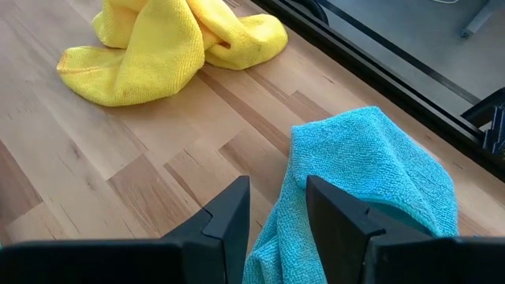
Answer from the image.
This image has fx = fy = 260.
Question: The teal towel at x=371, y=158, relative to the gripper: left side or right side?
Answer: right

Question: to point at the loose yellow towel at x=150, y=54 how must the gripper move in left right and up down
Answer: left 114 mm, up 49 mm

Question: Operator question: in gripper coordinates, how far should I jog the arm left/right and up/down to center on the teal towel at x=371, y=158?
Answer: right 76 mm, down 24 mm

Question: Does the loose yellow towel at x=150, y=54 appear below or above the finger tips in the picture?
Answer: above

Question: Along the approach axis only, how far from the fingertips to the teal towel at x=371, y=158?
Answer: 83 mm

